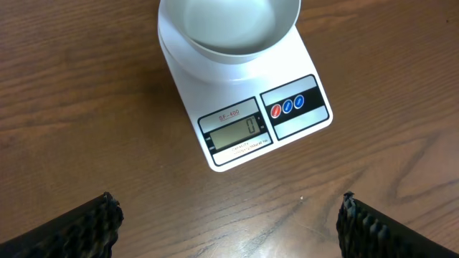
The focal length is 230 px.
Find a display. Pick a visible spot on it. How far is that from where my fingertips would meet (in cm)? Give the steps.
Where the fingertips would meet: at (229, 211), depth ≈ 9.5 cm
Display: at (244, 128), depth ≈ 25.0 cm
Ahead = object depth - fingertip depth = 25.0 - 9.5 = 15.5 cm
Right of the fingertips ≈ 1.5 cm
Down from the fingertips ≈ -3.4 cm
Total distance = √(ahead² + right² + down²) = √(15.5² + 1.5² + (-3.4)²) = 15.9 cm
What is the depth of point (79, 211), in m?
0.077
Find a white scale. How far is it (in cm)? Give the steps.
Pixel: (255, 102)
Opposite edges: (179, 91), (302, 42)
Size in pixels = √((302 - 179)² + (91 - 42)²) = 132 px
Real size ≈ 14.9 cm
Depth = focal length · real size / size in pixels = 230 · 14.9 / 132 = 26.0 cm
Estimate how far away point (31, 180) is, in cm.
24.0
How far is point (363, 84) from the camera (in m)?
0.291
